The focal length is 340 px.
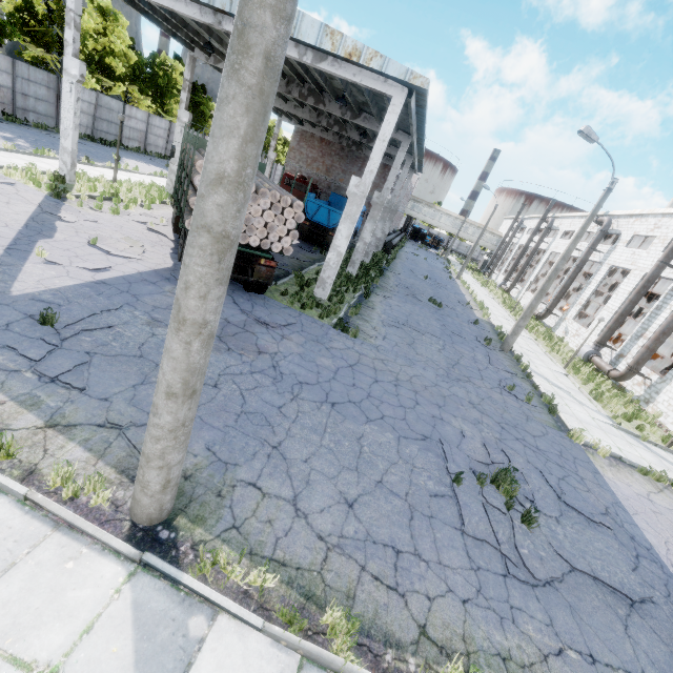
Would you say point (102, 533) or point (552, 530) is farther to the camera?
point (552, 530)

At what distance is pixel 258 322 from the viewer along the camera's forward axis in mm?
10062

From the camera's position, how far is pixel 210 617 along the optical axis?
11.6 ft

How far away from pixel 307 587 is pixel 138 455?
2924 mm

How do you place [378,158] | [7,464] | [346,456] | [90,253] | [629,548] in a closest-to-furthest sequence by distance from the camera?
[7,464], [346,456], [629,548], [90,253], [378,158]

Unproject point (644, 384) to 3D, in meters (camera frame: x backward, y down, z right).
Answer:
(-19.33, 2.75, 17.67)

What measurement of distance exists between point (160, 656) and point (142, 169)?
30378mm

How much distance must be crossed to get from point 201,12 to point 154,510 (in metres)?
15.9

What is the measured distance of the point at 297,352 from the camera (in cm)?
930

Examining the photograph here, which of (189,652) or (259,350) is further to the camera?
(259,350)

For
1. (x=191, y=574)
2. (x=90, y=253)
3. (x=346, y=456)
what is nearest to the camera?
(x=191, y=574)

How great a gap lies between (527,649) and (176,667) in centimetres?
438

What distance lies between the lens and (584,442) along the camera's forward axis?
11117mm

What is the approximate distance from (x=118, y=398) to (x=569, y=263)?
43088 mm

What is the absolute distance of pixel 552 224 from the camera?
40.9 meters

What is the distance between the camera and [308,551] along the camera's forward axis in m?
4.53

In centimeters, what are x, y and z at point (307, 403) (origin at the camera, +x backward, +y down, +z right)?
(-744, 148, -64)

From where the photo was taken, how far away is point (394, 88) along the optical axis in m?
11.4

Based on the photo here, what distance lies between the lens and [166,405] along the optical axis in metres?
3.34

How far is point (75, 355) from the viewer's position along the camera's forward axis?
603cm

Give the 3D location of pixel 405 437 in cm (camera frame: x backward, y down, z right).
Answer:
(-767, 231, 157)

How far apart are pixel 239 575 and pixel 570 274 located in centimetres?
3557
